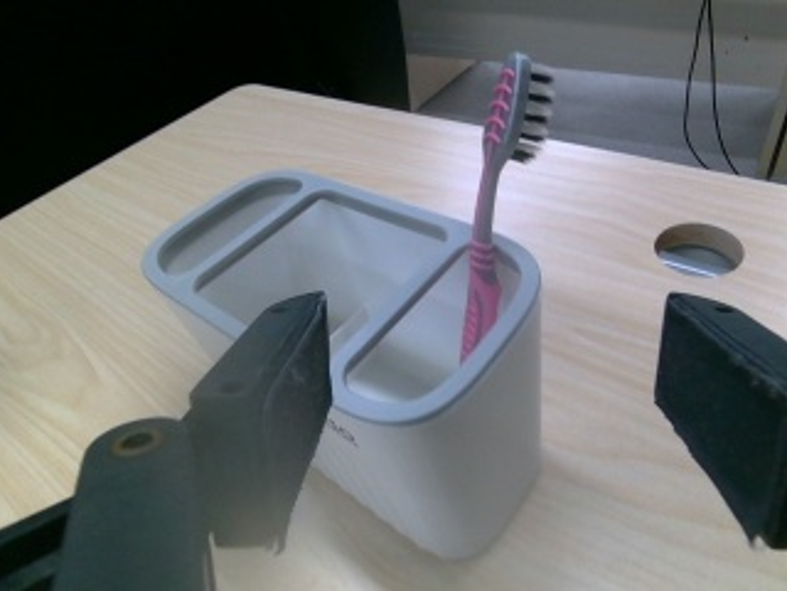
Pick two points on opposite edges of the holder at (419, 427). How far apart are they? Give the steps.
Physical size ≈ 17.7 cm
Opposite edges: (251, 177), (534, 479)
Size in pixels = √((534 - 251)² + (479 - 177)²) = 414 px
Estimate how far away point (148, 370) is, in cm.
32.1
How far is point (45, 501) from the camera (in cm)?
26.7
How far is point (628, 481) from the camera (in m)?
0.230
